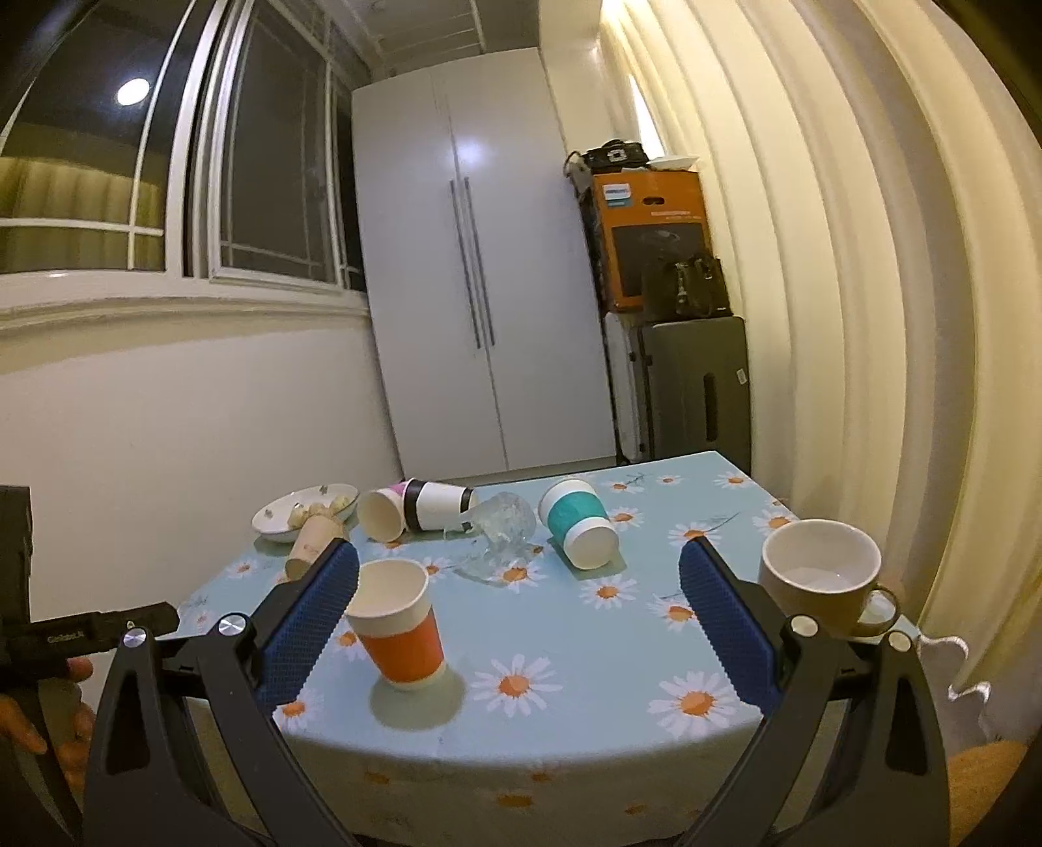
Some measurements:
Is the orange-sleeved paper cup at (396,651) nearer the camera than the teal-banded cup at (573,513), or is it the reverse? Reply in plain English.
The nearer one is the orange-sleeved paper cup.
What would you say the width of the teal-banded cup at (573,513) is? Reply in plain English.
5.9 cm, roughly.
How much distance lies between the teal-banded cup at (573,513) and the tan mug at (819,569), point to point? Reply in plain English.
approx 24.8 cm
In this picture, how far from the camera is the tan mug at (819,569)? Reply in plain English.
It's roughly 24.7 cm from the lens.
